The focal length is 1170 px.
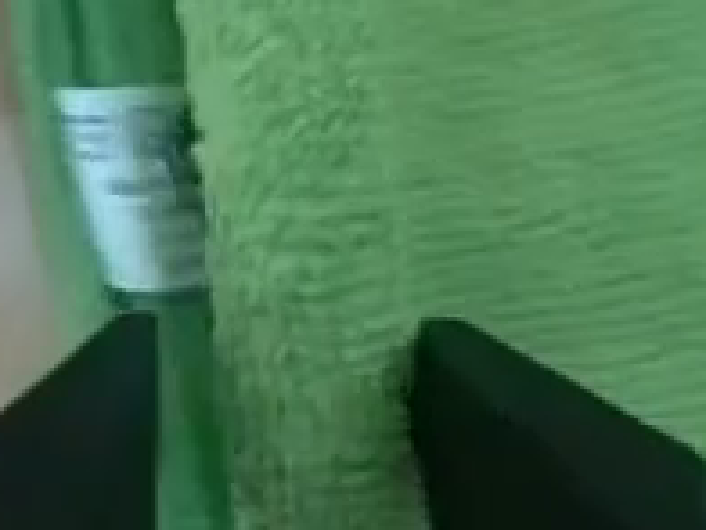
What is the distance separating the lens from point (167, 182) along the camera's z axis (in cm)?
11.3

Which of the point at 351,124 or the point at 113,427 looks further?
the point at 351,124

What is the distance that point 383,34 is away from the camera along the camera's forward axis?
0.116 meters

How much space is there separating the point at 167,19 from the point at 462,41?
3.1 centimetres

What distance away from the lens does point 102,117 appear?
0.112 m

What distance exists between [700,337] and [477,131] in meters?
0.030

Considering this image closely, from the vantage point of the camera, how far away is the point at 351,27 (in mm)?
110

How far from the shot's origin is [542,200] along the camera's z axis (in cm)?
12.1

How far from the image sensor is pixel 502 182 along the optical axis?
120 mm

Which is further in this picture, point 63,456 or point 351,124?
point 351,124

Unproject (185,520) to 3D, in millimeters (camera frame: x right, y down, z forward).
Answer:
(-17, 25, 114)

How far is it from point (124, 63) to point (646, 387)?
6.1 cm

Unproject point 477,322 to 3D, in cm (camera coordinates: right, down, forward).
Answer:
(1.2, 0.5, 11.8)

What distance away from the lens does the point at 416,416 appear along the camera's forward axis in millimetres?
108

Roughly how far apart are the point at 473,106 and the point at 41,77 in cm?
4.4

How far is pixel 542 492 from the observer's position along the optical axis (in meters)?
0.081

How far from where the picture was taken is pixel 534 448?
0.082 m

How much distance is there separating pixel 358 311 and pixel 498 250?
0.76 inches

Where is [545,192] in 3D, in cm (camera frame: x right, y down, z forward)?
(1.9, -0.8, 12.1)

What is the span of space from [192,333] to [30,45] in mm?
34
